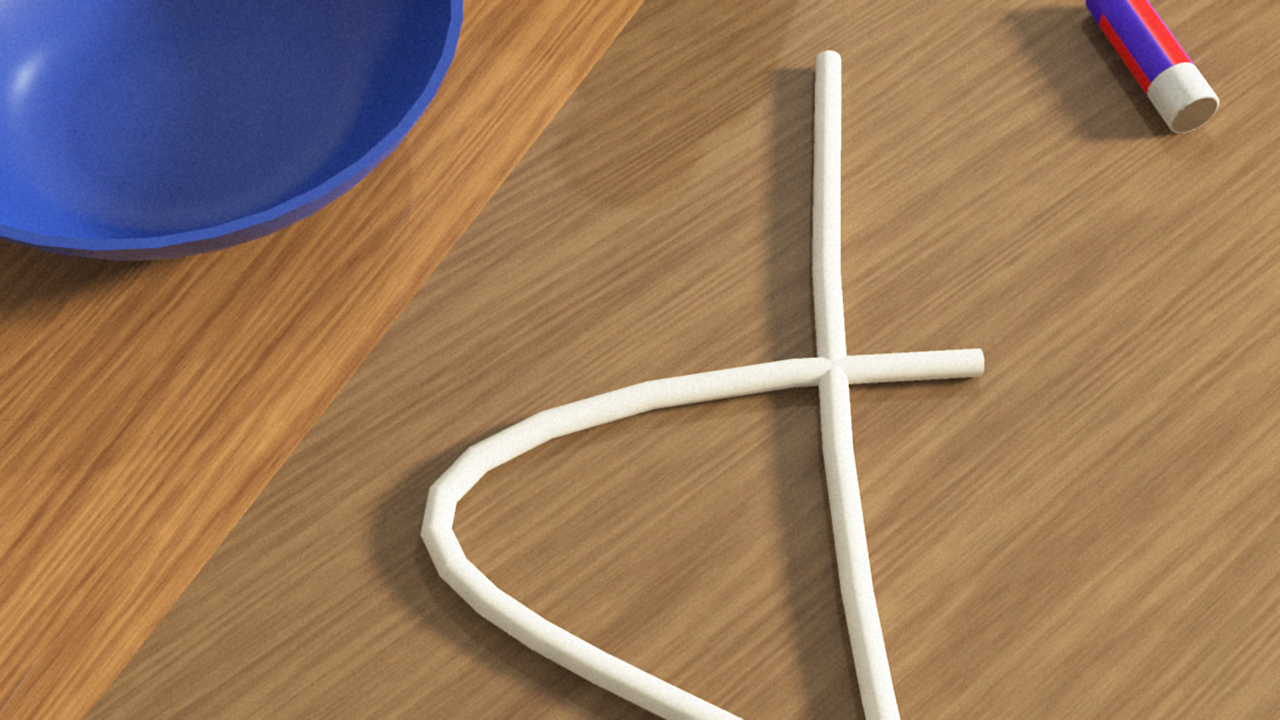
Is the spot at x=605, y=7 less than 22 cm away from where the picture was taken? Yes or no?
No
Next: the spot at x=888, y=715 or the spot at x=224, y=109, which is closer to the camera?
The spot at x=888, y=715
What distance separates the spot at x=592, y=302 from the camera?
Approximately 39.2 cm
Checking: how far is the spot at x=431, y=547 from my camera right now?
Approximately 34.6 cm
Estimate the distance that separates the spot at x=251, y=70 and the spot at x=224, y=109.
Approximately 1.5 cm
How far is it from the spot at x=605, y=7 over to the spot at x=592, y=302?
Approximately 10.5 cm
